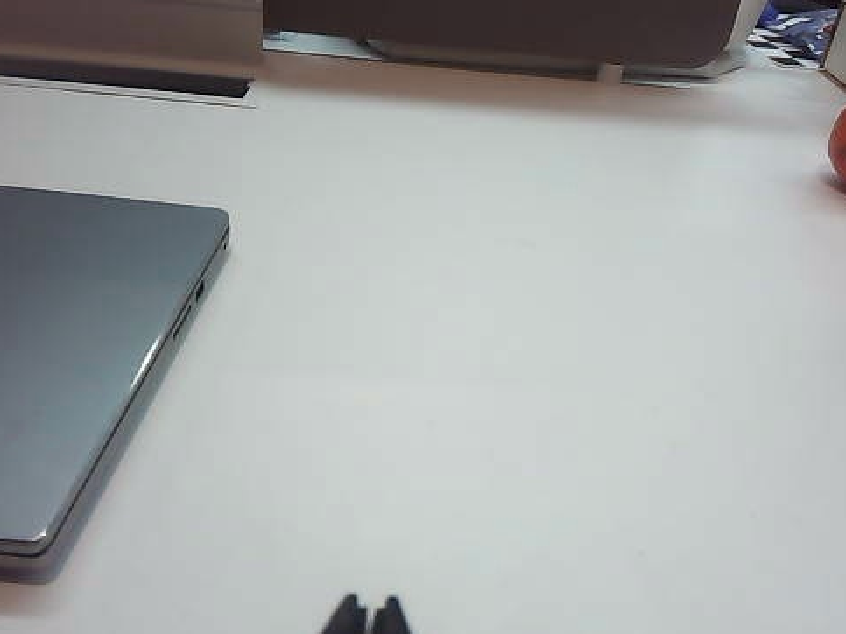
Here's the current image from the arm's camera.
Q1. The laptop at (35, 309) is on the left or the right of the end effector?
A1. Left.

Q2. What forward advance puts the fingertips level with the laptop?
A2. Approximately 8.7 inches.

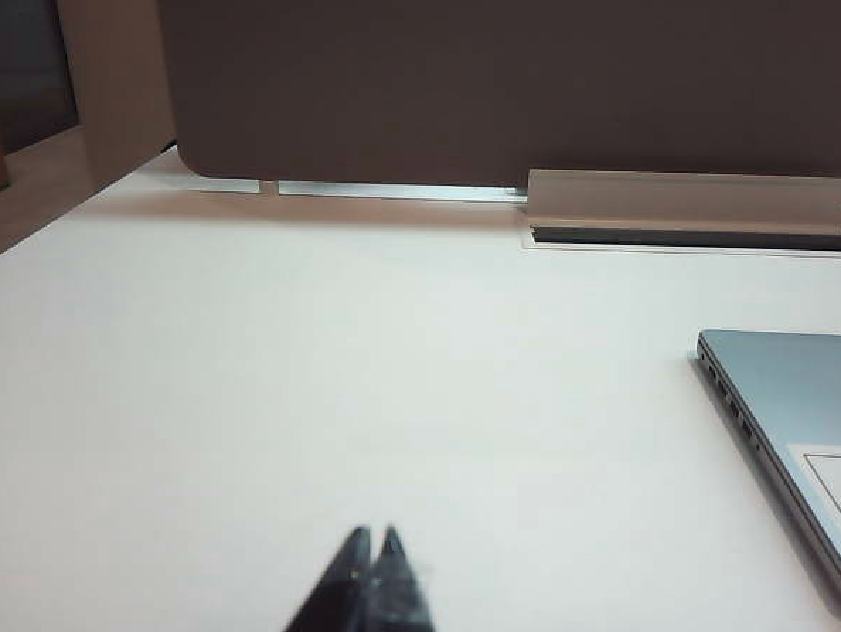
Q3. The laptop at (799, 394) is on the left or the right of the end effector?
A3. Right.

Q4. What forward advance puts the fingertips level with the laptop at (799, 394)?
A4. Approximately 10.0 inches.

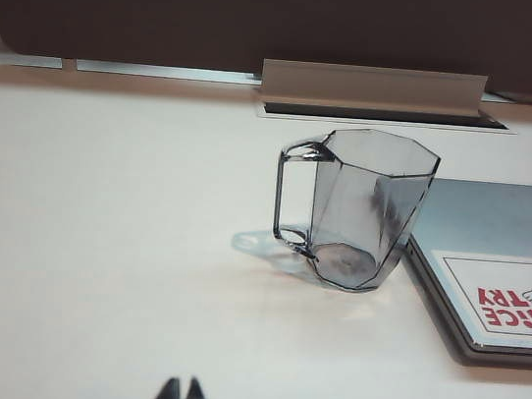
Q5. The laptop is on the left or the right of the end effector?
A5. Right.

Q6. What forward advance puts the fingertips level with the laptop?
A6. Approximately 9.7 inches.

